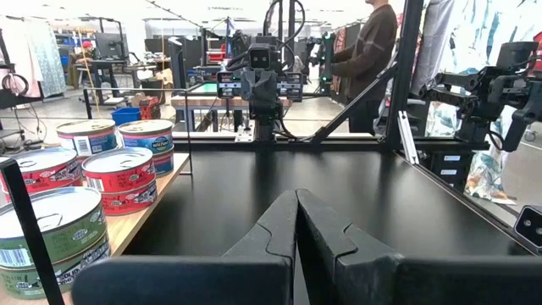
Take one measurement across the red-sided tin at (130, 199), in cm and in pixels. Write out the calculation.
Actual size ≈ 2.9 cm
Edge pixels: (128, 190), (134, 211)
Size in pixels = sqrt((134 - 128)^2 + (211 - 190)^2) = 22 px
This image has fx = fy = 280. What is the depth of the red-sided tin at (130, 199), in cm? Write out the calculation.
Depth = focal length * actual size / size in pixels = 280 * 2.9 / 22 = 36.9 cm
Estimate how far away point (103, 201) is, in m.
0.35
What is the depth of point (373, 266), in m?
0.05
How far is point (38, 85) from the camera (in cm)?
386.6
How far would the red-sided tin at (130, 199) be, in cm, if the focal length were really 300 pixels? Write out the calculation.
Depth = focal length * actual size / size in pixels = 300 * 2.9 / 22 = 39.5 cm
